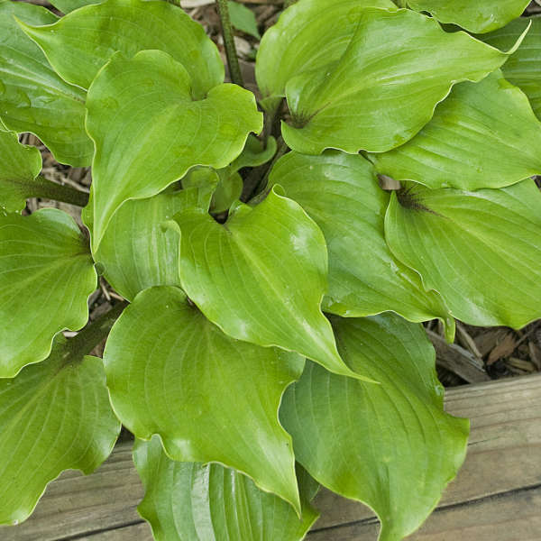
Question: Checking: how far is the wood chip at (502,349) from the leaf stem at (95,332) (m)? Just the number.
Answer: 0.438

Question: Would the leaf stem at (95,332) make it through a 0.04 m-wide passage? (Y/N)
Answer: Y

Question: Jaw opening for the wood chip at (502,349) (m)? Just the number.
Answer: 0.017

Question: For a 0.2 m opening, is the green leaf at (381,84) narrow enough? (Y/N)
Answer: Y

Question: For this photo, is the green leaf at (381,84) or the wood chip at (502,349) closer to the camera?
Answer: green leaf

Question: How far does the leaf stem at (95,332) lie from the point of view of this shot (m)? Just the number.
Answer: 0.806

